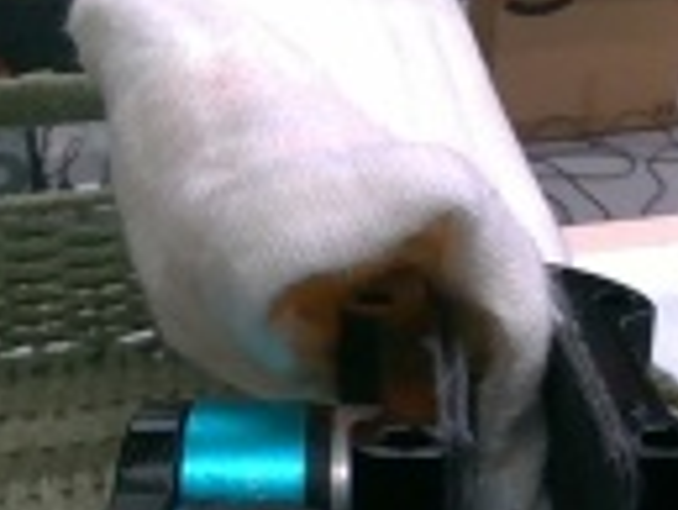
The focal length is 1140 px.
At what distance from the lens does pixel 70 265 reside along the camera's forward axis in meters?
0.46

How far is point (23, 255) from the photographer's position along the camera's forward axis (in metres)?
0.45

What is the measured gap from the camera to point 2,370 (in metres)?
0.46

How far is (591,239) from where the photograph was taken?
624 mm

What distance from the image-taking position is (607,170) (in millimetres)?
2546

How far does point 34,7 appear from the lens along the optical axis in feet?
8.99

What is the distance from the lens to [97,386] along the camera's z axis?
1.474 feet

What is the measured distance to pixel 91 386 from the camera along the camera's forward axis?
1.474 feet
